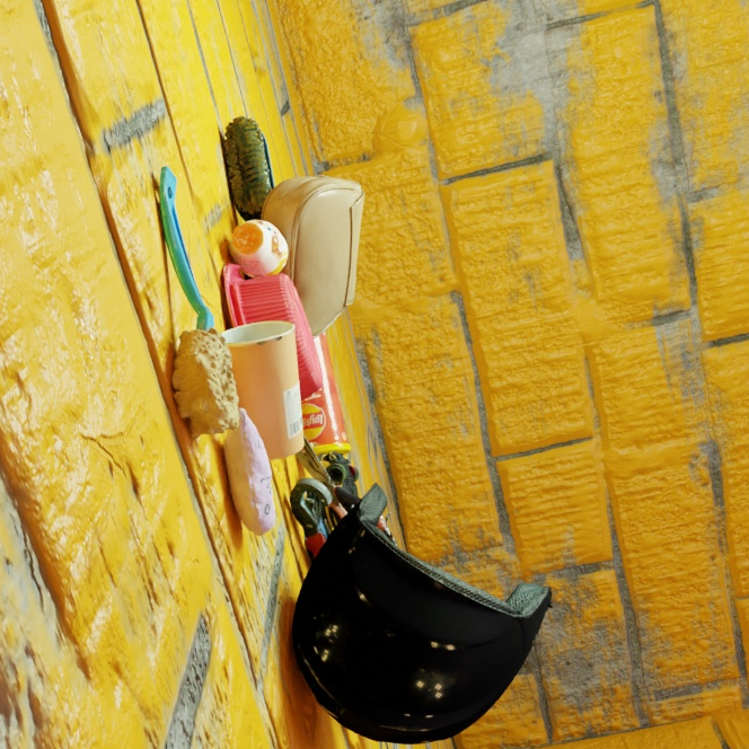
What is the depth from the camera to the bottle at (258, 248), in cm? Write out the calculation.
Edge pixels: (229, 248), (288, 248)
Actual span parallel to the image plane ≈ 6.8 cm
Span in the image = 288 − 229 = 59 px
Focal length ≈ 1040 px
Distance = focal length × actual span / span in the image = 1040 × 6.8 / 59 = 119.9 cm
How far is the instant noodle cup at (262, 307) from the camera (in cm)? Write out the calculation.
Edge pixels: (225, 264), (319, 390)
Actual span parallel to the image plane ≈ 17.3 cm
Span in the image = √((319 − 225)² + (390 − 264)²) = 157 px
Distance = focal length × actual span / span in the image = 1040 × 17.3 / 157 = 114.6 cm
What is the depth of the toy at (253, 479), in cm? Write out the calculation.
Edge pixels: (239, 409), (262, 534)
Actual span parallel to the image plane ≈ 11.3 cm
Span in the image = √((262 − 239)² + (534 − 409)²) = 127 px
Distance = focal length × actual span / span in the image = 1040 × 11.3 / 127 = 92.5 cm
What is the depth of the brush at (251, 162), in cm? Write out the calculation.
Edge pixels: (240, 116), (258, 218)
Actual span parallel to the image plane ≈ 13.2 cm
Span in the image = √((258 − 240)² + (218 − 116)²) = 104 px
Distance = focal length × actual span / span in the image = 1040 × 13.2 / 104 = 132.0 cm
